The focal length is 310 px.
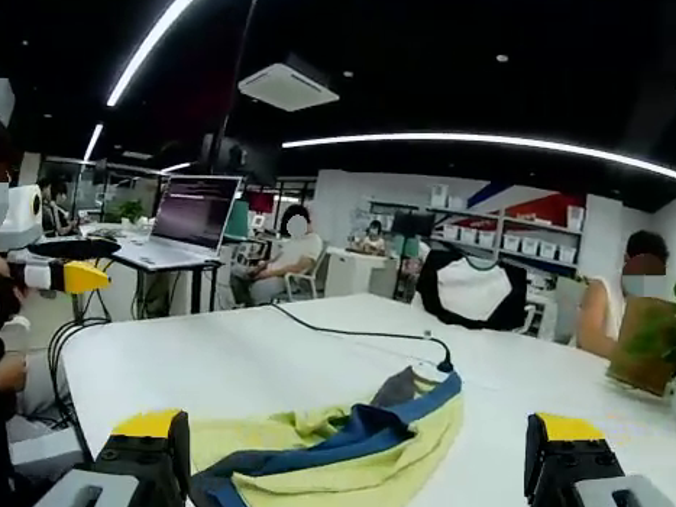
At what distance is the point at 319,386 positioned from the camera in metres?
0.450

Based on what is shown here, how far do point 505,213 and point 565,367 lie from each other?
4.739 meters

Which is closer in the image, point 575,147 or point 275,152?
point 275,152

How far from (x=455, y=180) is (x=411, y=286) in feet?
7.924

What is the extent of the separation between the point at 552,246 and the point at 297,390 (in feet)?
16.311

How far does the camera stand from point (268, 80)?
281.7 cm

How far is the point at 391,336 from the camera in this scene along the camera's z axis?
0.759 metres

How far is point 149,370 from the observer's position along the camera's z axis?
0.380 meters

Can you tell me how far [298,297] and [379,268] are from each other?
6.114 feet

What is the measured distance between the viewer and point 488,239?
4726mm

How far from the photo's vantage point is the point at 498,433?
337 millimetres

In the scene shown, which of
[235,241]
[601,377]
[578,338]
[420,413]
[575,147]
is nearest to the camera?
[420,413]

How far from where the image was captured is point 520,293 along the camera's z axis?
1.040 m

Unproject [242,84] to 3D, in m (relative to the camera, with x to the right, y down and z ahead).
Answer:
(-1.078, -1.886, 2.916)

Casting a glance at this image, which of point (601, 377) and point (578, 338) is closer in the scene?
point (601, 377)

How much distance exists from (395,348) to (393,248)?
396.8 cm

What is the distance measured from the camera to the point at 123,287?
1447 mm

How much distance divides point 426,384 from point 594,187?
17.599 feet

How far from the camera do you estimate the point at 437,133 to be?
145.92 inches

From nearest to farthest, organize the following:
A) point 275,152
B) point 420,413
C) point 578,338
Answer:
point 420,413, point 578,338, point 275,152

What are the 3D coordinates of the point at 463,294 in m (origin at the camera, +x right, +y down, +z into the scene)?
(0.508, 0.162, 1.155)

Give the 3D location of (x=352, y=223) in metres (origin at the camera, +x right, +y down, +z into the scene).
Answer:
(0.298, -0.621, 6.363)
